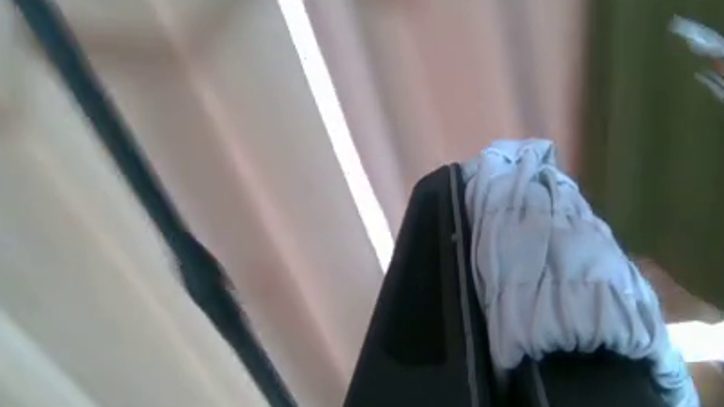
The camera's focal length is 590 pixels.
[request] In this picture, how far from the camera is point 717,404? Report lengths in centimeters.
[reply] approximately 107.7 centimeters
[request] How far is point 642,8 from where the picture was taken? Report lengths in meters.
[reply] approximately 0.549 meters
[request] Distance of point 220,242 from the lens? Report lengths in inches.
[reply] approximately 26.7 inches
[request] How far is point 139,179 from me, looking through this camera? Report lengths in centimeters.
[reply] approximately 38.8 centimeters
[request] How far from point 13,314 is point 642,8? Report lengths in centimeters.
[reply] approximately 70.7 centimeters
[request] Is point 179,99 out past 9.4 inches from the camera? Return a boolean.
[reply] true
